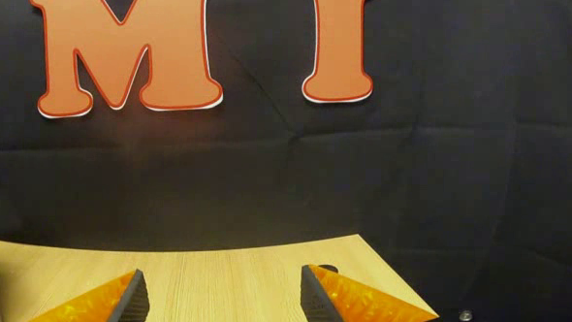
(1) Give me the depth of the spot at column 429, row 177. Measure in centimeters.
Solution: 74.0 cm from the camera.
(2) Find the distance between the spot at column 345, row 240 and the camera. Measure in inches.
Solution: Its depth is about 29.6 in.
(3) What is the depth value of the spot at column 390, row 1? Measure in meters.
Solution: Close to 0.563 m.
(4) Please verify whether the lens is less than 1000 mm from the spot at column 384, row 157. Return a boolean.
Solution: True
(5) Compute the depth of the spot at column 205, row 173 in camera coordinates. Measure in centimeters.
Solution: Around 58.3 cm.
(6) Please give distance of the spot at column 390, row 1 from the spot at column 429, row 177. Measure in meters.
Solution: They're about 0.480 m apart.
